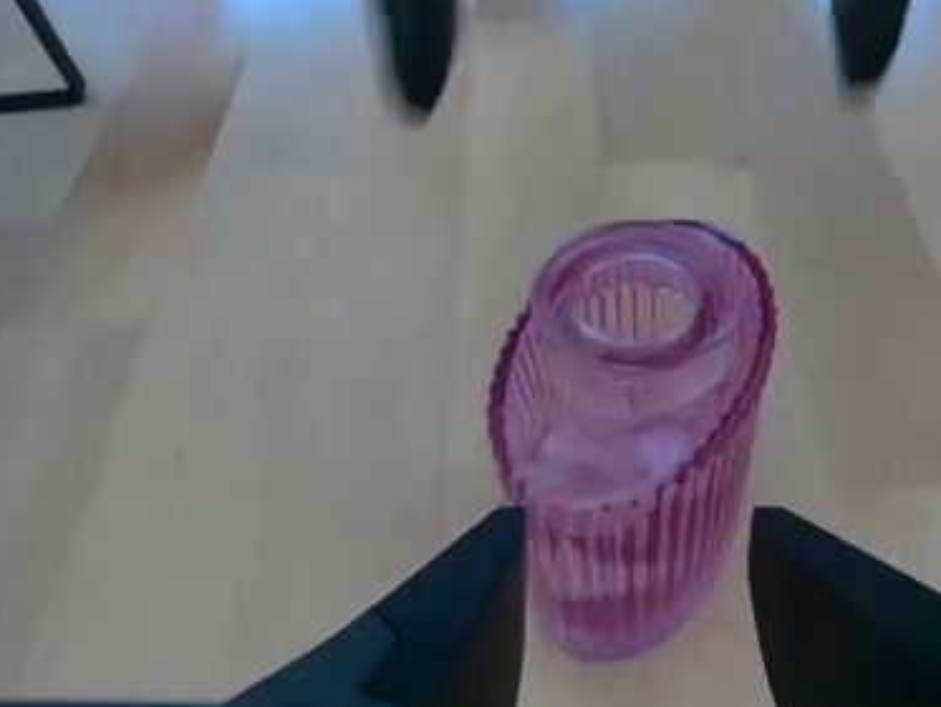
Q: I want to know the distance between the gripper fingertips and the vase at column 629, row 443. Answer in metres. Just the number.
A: 0.021
